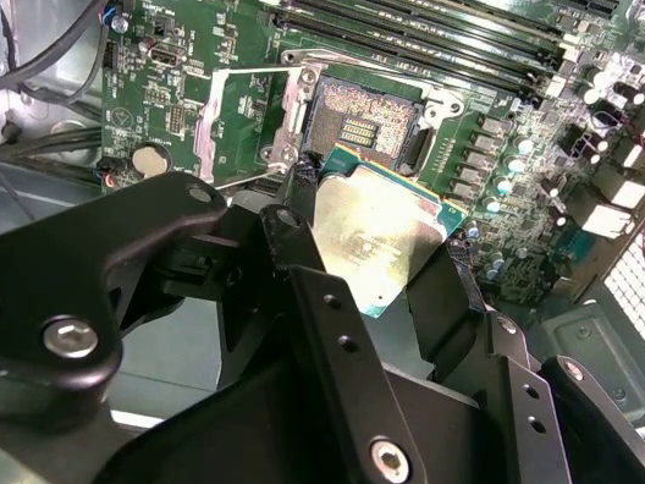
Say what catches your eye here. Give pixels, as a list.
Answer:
- silvery frame-shaped cpu cover (205,132)

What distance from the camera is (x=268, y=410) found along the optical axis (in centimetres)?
7.1

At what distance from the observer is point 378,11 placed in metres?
0.24

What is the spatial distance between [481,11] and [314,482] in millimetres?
241

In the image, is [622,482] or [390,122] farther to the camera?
[390,122]

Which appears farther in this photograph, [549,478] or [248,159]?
[248,159]

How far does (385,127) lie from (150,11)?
0.443 feet

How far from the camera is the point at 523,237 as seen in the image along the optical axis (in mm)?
312

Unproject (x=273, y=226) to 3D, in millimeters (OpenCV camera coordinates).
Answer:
(-11, -3, 112)

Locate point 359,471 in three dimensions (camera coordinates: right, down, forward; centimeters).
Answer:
(0.5, 2.9, 5.9)

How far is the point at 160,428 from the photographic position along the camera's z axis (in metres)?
0.06

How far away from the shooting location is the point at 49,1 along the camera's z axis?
26.1 cm

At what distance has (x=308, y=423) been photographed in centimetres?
7.1

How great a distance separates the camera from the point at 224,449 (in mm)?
62

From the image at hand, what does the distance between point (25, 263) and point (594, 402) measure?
10.9 cm

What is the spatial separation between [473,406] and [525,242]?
247 millimetres

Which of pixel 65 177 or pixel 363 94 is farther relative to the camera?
pixel 65 177

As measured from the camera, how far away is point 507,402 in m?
0.09
